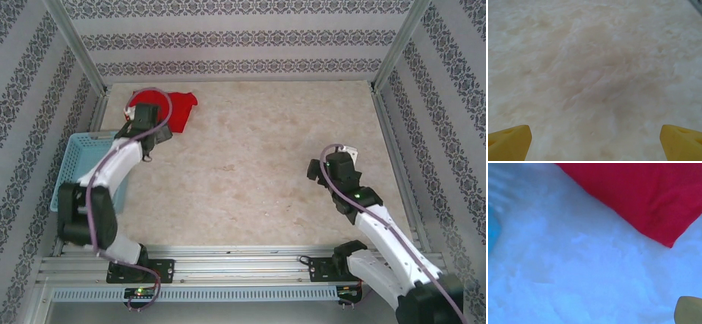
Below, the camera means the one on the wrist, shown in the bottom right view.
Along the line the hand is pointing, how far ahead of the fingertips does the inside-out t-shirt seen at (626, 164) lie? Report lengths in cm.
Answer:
About 16.2 centimetres along the axis.
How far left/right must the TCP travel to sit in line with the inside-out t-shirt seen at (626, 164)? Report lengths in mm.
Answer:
Estimate: 59 millimetres to the right.
